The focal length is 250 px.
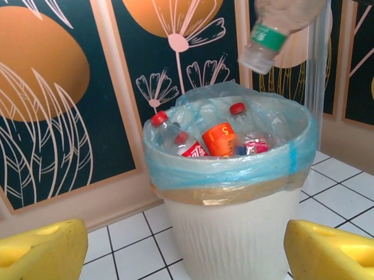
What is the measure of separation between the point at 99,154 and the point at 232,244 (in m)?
0.410

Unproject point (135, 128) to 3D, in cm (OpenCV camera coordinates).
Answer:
(-13.3, -2.9, 64.7)

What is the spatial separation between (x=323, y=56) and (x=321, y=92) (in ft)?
0.359

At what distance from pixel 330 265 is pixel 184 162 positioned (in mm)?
248

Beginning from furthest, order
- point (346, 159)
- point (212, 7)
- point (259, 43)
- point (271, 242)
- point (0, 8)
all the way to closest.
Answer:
point (346, 159) → point (212, 7) → point (0, 8) → point (271, 242) → point (259, 43)

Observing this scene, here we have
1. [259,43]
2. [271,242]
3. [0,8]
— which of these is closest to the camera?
[259,43]

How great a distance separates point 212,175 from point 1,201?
54.9 centimetres

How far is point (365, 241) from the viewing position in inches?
2.87

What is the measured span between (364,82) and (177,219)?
65.6 centimetres

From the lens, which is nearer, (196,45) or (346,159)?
(196,45)

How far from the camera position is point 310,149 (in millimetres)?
328

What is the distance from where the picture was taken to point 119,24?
55.0 cm

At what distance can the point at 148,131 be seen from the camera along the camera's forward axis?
1.343 feet

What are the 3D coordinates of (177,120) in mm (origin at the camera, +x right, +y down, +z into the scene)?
(-20, -40, 510)

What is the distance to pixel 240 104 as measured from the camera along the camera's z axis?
49.4cm

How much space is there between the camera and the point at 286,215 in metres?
0.368

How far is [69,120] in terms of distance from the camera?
57.5 centimetres

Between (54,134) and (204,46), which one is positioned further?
(204,46)

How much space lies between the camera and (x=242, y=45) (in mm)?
690

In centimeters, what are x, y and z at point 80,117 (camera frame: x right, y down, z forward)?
(-25.2, -5.2, 58.3)

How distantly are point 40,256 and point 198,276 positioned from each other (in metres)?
0.445

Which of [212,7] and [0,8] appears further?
[212,7]

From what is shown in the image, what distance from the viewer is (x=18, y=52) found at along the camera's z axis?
19.43 inches
